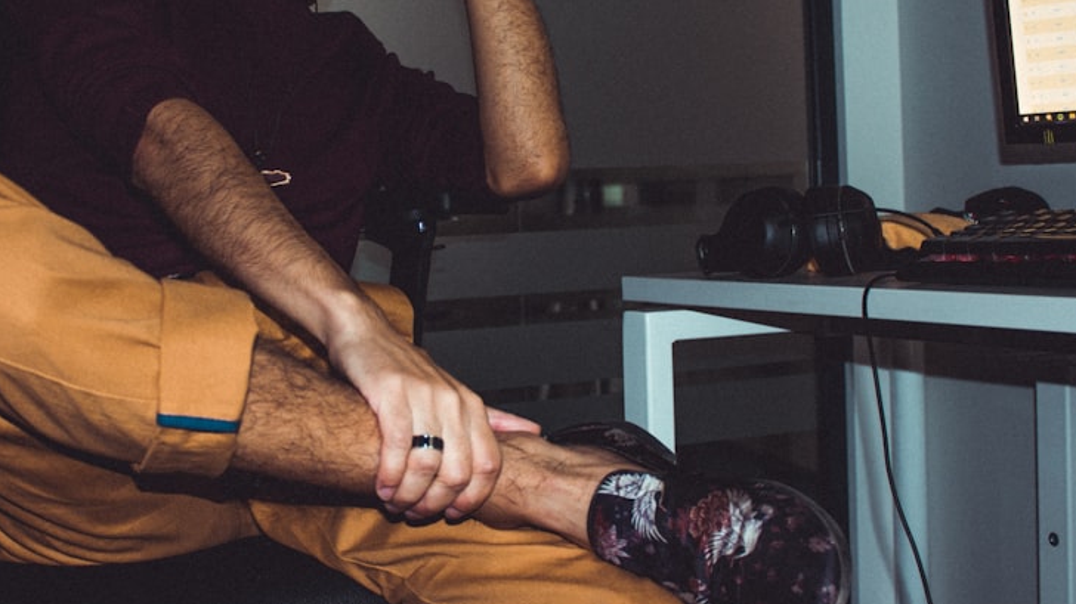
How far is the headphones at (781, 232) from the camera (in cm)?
120.9
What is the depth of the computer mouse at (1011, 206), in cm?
137.4
